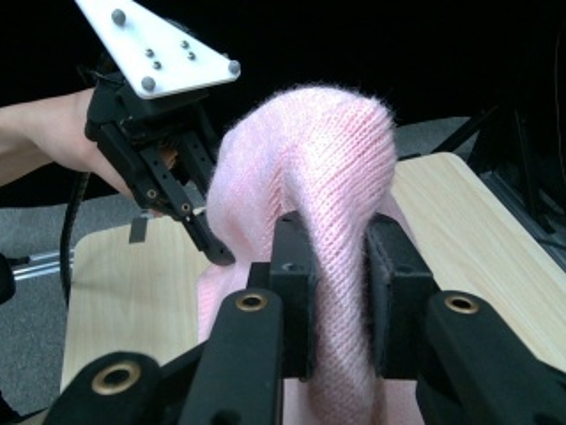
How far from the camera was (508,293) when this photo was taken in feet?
1.49

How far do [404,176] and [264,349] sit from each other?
577 mm

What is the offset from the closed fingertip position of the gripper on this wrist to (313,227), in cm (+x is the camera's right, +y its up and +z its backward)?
(-0.5, 0.3, 2.0)

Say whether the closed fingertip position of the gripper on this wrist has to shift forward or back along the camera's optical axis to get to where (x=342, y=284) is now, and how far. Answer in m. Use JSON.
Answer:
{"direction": "back", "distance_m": 0.024}

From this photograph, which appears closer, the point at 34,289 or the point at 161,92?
the point at 161,92

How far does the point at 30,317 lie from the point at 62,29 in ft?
2.75

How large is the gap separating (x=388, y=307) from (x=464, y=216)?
1.697ft

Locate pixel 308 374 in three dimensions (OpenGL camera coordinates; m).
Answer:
(0.006, -0.036, -0.085)

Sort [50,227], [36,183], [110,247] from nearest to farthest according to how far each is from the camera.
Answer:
[110,247]
[36,183]
[50,227]

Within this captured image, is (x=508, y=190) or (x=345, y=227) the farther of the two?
(x=508, y=190)

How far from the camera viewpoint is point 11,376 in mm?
1077

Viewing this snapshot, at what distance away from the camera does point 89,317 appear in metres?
0.46

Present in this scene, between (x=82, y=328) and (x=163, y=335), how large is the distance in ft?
0.32

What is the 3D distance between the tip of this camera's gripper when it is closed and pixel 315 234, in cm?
2.1

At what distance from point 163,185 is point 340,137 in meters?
0.17

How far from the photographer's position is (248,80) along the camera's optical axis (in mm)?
1116

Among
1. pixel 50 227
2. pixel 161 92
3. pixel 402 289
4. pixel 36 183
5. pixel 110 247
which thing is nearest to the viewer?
pixel 402 289

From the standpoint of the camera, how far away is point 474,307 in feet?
0.23

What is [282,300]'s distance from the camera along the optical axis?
0.257ft

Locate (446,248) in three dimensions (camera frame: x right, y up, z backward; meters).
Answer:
(0.217, -0.048, -0.501)

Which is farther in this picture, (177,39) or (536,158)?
(536,158)

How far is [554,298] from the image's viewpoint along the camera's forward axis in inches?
17.55

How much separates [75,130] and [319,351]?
0.24m

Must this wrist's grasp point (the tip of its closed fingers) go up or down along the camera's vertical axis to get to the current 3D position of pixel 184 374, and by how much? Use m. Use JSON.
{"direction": "down", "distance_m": 0.022}

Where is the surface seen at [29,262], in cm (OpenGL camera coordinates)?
(-84.7, -16.9, -130.4)

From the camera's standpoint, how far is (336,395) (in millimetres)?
86

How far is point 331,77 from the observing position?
118.5cm
